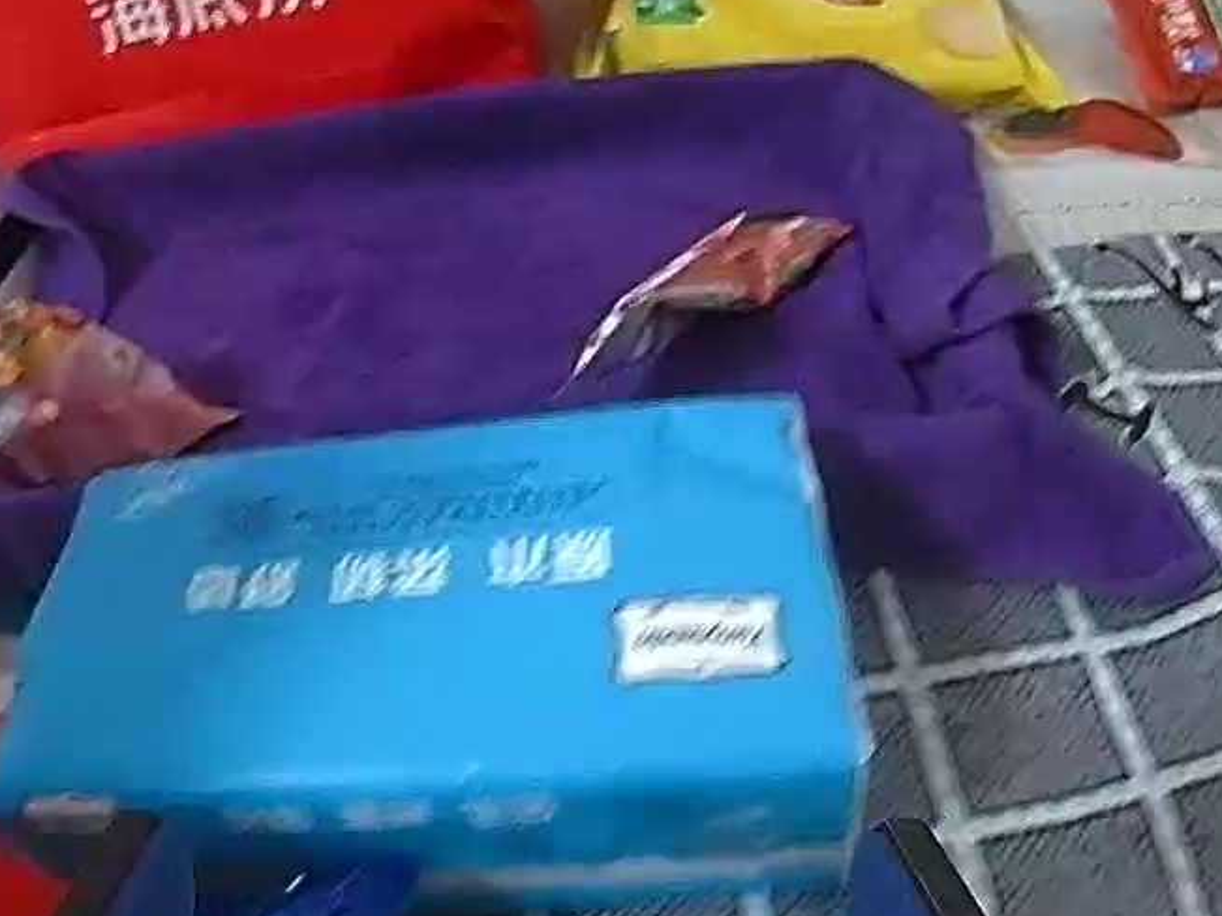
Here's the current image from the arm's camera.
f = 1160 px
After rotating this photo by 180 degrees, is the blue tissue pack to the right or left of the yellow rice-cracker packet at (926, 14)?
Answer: right
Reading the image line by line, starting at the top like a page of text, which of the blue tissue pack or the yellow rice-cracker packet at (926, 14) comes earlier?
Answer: the yellow rice-cracker packet
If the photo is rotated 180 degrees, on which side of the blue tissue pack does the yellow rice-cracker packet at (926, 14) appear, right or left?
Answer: left
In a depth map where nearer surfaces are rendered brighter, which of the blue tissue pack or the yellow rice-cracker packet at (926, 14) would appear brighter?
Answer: the blue tissue pack
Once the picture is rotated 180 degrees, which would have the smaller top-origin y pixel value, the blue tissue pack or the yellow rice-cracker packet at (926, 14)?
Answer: the blue tissue pack
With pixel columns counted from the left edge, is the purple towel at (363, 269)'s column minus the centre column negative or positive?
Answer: negative
